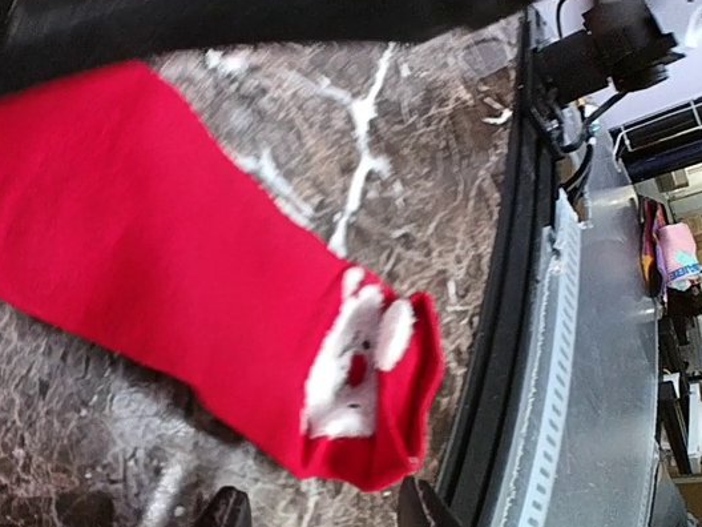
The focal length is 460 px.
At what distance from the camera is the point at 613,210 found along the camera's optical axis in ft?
1.697

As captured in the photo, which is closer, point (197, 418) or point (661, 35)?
point (197, 418)

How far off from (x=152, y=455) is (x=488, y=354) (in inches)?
7.09

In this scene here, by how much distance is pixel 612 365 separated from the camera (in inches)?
15.26

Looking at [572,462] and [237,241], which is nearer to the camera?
[237,241]

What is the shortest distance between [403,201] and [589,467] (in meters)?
0.275

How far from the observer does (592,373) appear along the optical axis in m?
0.337

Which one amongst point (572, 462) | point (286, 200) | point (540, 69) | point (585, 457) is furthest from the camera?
point (540, 69)

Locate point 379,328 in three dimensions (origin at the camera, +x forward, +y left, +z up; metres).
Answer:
(0.161, -0.010, -0.023)

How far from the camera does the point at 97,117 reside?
0.348 ft

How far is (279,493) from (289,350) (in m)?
0.047

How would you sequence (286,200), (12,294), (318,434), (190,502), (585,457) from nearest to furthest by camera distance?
(12,294) < (190,502) < (318,434) < (286,200) < (585,457)

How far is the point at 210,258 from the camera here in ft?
0.393

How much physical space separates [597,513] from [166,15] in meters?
0.434

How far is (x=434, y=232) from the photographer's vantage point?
0.219m

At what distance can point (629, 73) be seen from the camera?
34.4cm

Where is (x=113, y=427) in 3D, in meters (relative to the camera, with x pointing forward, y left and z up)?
(0.103, 0.061, -0.043)

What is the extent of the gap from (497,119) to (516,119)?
40 mm

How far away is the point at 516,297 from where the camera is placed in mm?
267

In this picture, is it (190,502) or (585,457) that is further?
(585,457)

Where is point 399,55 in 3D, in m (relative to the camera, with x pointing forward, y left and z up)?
(0.238, -0.029, 0.117)

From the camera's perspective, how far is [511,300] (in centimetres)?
26.0

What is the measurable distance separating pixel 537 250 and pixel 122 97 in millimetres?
277
